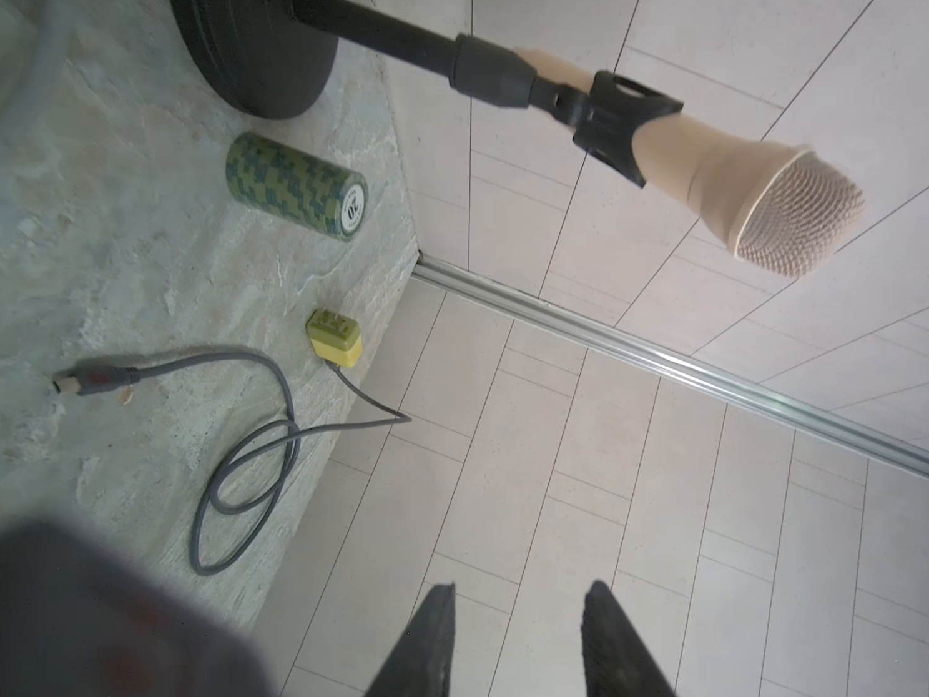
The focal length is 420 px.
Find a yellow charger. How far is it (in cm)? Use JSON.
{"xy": [333, 334], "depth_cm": 36.8}
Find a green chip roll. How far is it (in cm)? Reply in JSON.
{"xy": [296, 187], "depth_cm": 23.0}
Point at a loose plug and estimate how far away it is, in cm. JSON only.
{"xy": [88, 379], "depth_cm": 19.0}
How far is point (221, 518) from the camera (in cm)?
33.8
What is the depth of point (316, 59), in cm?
24.6
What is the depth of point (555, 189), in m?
0.46
